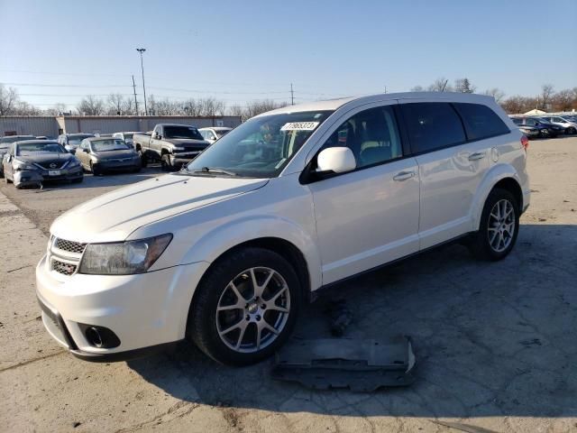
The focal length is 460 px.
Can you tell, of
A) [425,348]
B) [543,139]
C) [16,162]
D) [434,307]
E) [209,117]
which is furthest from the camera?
[209,117]

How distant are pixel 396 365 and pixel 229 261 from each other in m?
1.28

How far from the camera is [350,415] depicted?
2.65 meters

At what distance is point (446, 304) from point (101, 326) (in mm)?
2837

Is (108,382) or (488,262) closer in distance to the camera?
(108,382)

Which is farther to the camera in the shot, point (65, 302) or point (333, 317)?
point (333, 317)

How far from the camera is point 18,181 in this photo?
14.1 m

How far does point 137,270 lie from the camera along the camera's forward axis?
271 cm

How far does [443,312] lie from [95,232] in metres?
2.80

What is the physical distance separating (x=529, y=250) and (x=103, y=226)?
187 inches

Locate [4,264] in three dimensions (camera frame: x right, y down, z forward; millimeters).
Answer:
(-3692, 626, 6008)

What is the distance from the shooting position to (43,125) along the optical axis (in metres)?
53.7

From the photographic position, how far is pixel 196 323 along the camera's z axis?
2.91m

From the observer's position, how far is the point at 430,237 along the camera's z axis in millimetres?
4273

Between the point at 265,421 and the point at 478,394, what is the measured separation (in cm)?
128

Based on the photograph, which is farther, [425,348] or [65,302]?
[425,348]

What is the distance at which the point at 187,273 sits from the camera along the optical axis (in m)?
2.82

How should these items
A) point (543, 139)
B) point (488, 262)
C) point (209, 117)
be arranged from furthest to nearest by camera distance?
point (209, 117)
point (543, 139)
point (488, 262)

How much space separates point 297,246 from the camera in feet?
10.9

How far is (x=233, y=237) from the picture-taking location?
297 cm

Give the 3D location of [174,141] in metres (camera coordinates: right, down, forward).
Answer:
(-4.34, -2.86, 17.61)

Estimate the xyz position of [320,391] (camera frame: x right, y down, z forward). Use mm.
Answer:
(200, 1096, 2895)

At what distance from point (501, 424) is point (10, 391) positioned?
10.0 feet
